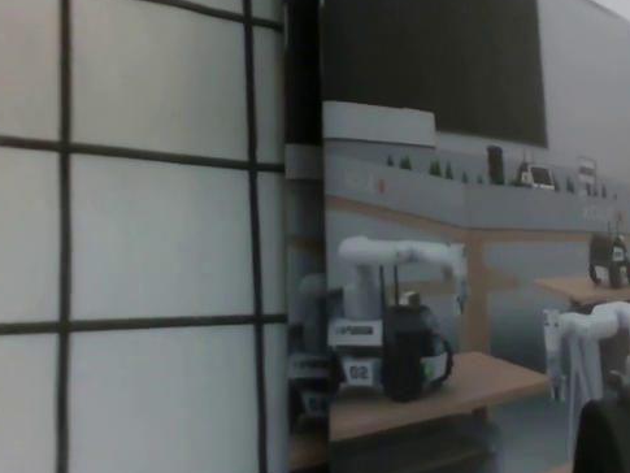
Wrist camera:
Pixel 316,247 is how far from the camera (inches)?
10.5 inches
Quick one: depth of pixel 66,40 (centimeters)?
24.2 centimeters
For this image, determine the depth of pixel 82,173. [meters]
0.237 meters
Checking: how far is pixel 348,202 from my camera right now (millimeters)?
264 millimeters
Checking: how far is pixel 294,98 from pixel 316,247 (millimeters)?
53 millimeters
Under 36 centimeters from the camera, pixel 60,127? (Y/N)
Y
